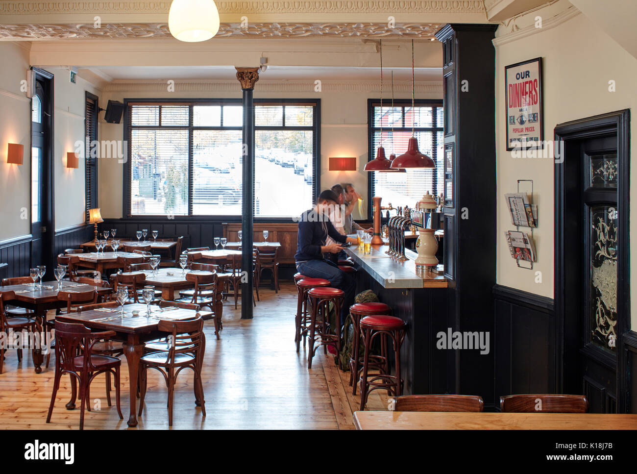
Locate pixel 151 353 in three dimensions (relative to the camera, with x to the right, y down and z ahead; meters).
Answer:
(-1.43, 1.00, 4.75)

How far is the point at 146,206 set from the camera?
12.0 m

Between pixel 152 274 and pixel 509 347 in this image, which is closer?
pixel 509 347

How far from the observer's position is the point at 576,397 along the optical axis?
2.63 meters

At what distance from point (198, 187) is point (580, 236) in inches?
365

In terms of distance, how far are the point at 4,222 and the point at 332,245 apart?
4626mm

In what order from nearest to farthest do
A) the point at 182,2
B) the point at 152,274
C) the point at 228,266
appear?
the point at 182,2, the point at 152,274, the point at 228,266

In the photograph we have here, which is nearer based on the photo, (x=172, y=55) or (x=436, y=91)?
(x=172, y=55)

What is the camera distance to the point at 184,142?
12.0 metres

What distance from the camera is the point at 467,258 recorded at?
4773mm

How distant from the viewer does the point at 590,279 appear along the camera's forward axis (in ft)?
12.6

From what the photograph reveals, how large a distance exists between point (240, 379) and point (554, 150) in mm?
3578

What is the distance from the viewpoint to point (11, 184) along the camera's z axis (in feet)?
26.0

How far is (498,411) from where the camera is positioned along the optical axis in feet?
15.8

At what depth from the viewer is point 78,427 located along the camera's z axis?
4309mm

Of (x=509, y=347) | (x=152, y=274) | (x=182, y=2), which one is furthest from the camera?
(x=152, y=274)

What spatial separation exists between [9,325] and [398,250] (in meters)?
4.14

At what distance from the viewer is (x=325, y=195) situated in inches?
275

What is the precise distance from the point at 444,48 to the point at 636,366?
3265 mm

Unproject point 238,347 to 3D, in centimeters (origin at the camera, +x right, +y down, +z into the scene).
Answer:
(-98, 135, 678)

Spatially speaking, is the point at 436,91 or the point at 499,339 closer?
the point at 499,339

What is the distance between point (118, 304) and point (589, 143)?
4.14m
